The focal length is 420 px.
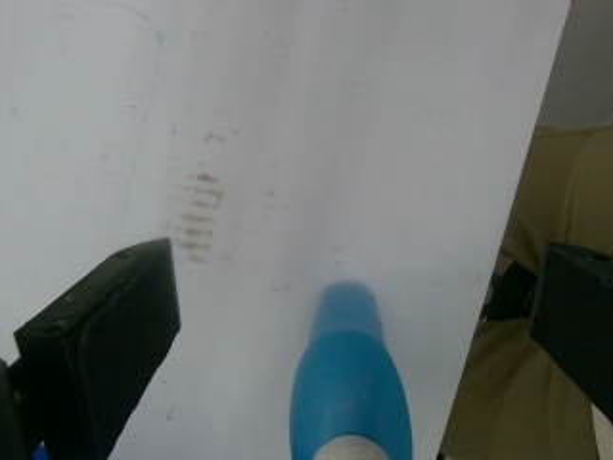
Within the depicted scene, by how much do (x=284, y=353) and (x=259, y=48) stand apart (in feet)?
0.80

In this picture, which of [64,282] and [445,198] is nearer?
[445,198]

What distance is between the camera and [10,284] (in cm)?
35.7

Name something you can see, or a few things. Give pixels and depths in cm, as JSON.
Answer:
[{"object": "bottle", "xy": [347, 382], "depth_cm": 17.2}]

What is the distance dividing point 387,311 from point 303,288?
7.0 cm

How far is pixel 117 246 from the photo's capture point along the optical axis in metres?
0.35

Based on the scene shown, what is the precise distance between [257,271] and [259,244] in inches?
0.86

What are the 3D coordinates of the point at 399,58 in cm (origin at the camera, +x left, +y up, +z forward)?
(-7.2, 13.3, 32.2)

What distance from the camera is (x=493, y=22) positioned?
1.035 feet

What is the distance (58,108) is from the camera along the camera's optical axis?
1.132ft

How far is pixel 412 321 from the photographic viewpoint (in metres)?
0.33

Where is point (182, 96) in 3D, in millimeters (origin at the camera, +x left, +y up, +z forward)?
(99, 107, 336)

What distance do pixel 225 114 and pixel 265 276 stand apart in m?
0.13

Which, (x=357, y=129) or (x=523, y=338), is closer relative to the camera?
(x=357, y=129)

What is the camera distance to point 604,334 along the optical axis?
0.07 meters

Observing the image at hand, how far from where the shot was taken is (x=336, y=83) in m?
0.33

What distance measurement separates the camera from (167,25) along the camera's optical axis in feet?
1.10

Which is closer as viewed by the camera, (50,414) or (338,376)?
(50,414)
